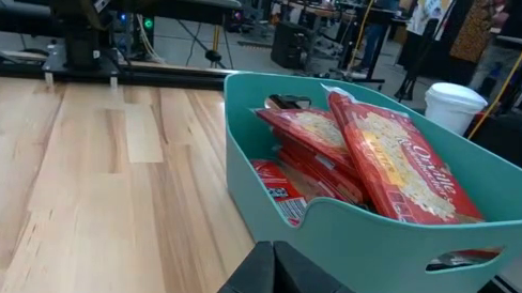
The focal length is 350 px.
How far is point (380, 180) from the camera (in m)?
0.257
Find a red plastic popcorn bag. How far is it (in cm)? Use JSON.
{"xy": [283, 193], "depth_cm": 36.9}
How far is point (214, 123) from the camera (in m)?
0.565
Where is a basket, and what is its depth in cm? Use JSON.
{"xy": [374, 250], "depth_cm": 19.8}
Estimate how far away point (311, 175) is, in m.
0.354
